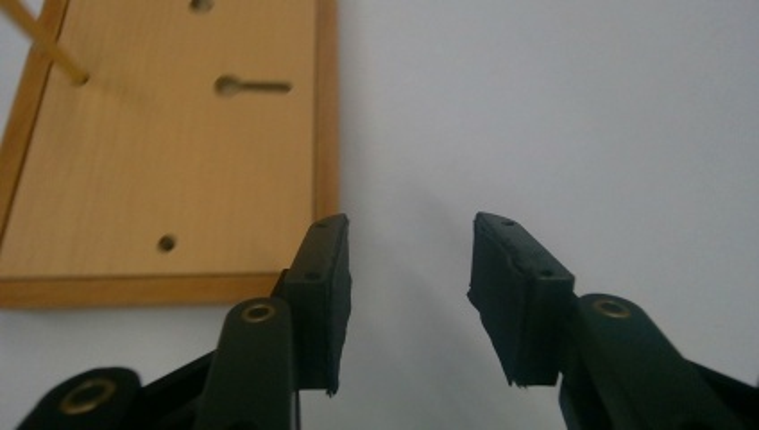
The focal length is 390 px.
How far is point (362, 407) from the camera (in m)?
0.148
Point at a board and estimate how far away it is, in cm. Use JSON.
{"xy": [170, 153], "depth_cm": 15.3}
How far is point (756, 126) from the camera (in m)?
0.216
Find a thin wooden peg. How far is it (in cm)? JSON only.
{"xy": [49, 49], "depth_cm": 14.0}
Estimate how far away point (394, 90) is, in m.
0.195
